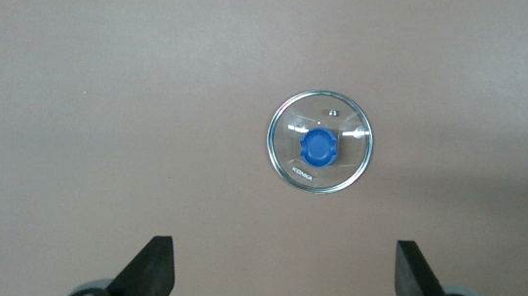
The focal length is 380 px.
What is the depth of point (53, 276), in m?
0.681
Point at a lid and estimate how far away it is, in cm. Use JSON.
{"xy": [319, 143], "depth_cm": 57.0}
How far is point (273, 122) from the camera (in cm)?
63.0
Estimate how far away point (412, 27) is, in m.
0.606
